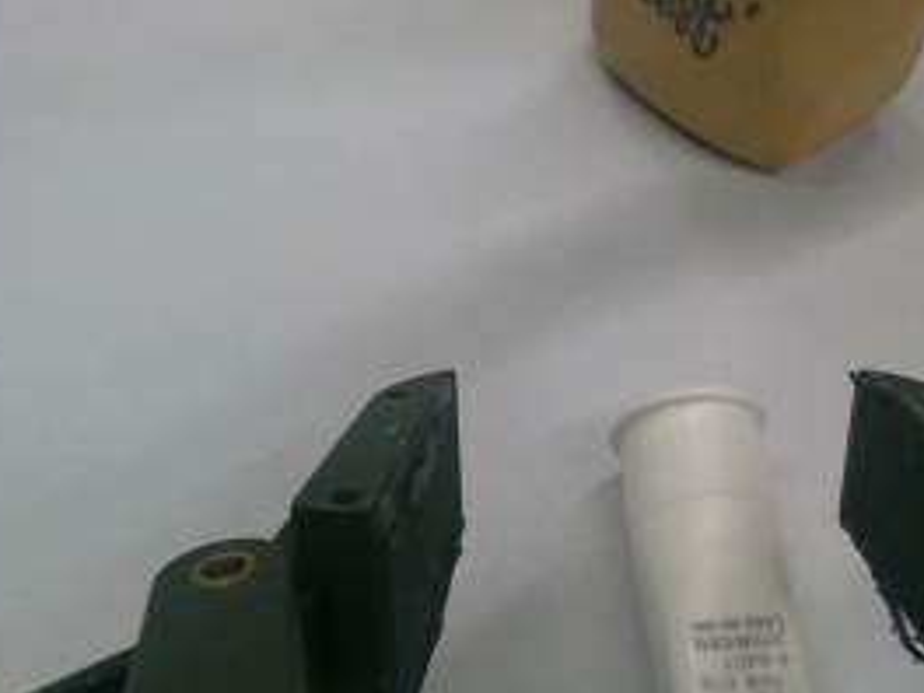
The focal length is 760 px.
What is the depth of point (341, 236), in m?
0.17
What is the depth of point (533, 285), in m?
0.17
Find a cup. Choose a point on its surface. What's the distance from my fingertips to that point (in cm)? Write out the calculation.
Where the fingertips would meet: pixel (645, 430), depth ≈ 11.2 cm
Cup: pixel (764, 64), depth ≈ 16.5 cm
Ahead = object depth - fingertip depth = 16.5 - 11.2 = 5.3 cm
Right of the fingertips ≈ 3.1 cm
Down from the fingertips ≈ -7.9 cm
Distance = √(ahead² + right² + down²) = √(5.3² + 3.1² + (-7.9)²) = 10.0 cm
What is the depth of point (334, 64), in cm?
20.1
